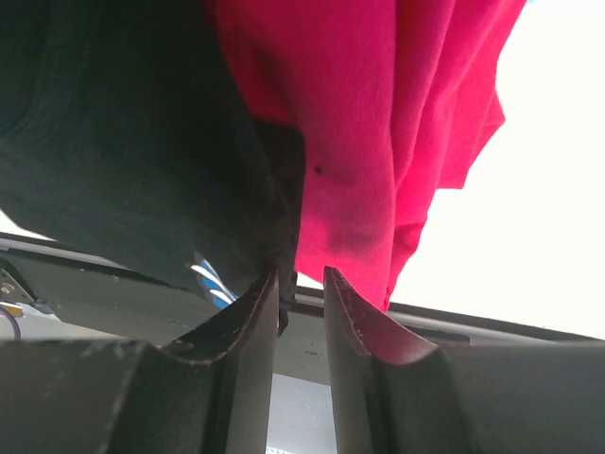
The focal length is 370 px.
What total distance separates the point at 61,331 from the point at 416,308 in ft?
1.574

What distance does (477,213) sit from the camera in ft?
0.674

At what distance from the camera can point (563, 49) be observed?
0.469ft

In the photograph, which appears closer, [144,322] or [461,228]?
[461,228]

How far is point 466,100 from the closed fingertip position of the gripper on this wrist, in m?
0.106

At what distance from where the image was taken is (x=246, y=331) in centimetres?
8.4

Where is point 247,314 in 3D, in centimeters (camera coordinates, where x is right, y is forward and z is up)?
(-1.4, 9.5, -2.1)

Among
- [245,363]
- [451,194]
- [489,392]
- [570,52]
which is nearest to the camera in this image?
[489,392]

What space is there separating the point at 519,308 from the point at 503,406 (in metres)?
0.259

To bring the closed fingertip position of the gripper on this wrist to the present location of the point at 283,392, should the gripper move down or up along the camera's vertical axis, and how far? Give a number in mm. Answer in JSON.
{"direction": "down", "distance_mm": 178}

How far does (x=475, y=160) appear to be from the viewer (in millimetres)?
184

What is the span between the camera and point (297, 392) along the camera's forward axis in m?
0.441

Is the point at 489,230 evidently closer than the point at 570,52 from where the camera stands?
No

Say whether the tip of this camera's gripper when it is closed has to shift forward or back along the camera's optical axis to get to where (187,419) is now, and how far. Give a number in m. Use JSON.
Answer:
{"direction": "back", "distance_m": 0.102}

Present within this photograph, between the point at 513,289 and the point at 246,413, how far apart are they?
224 millimetres

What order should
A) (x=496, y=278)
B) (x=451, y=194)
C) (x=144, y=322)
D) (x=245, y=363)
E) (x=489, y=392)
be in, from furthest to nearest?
(x=144, y=322) > (x=496, y=278) > (x=451, y=194) > (x=245, y=363) > (x=489, y=392)

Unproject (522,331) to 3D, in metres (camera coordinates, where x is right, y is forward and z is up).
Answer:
(0.160, 0.268, -0.073)

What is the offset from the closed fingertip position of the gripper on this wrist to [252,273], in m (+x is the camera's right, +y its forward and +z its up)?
(-0.020, 0.006, 0.000)

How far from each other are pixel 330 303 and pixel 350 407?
0.174 feet

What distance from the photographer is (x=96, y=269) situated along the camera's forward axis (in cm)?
36.5

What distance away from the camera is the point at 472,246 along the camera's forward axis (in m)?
0.223

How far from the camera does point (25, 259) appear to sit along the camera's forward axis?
383 mm

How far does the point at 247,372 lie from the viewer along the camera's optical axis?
0.072m

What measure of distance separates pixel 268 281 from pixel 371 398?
0.254ft

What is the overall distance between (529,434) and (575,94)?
0.567ft

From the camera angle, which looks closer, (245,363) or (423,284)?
(245,363)

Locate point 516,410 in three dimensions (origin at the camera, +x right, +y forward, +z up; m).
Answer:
(0.018, 0.030, -0.015)
